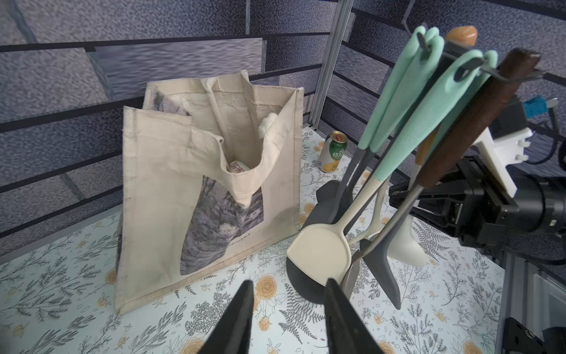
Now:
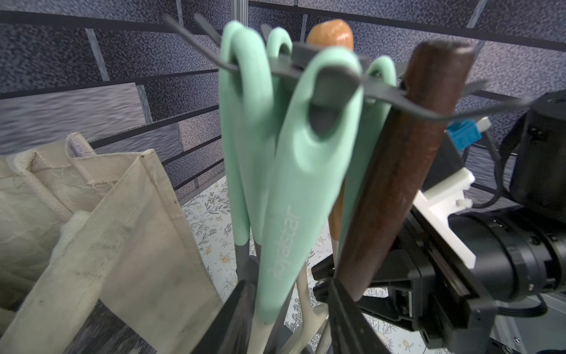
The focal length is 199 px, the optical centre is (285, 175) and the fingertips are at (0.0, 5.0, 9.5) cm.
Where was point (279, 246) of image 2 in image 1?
[416, 127]
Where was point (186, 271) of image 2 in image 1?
[288, 178]
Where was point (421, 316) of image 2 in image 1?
[463, 225]
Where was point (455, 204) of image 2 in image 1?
[514, 158]
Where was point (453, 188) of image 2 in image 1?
[514, 138]
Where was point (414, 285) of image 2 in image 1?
[466, 198]
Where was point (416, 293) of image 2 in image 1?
[466, 205]
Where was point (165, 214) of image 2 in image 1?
[293, 134]
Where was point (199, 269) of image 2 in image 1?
[296, 180]
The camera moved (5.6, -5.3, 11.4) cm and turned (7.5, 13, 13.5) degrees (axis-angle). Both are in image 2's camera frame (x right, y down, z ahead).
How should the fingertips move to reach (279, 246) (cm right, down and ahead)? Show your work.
Same point in image 1: (416, 127)
Lens distortion: small, but non-square pixels can throw off triangulation
Depth by eye ≈ 6.5 cm
Right of the camera = (x - centre x) · depth / focal length = (279 - 285) · 6.5 / 199 = -0.2 cm
Down from the camera = (y - centre y) · depth / focal length = (246 - 175) · 6.5 / 199 = 2.3 cm
Offset = (right, down, depth) - fingertips = (-0.2, 2.3, 6.5) - (0.0, 5.0, 9.5) = (-0.2, -2.7, -3.0) cm
Would closing now pinch that exact spot? no
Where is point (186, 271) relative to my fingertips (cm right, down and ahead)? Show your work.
Same point in image 1: (288, 178)
Lens distortion: small, but non-square pixels can throw off triangulation
Depth by eye ≈ 25.7 cm
Right of the camera ≈ -12.9 cm
Down from the camera ≈ 11.6 cm
Offset = (right, down, depth) - fingertips = (-12.9, 11.6, 25.7) - (0.0, 5.0, 9.5) = (-12.9, 6.6, 16.2) cm
Would closing now pinch that exact spot? no
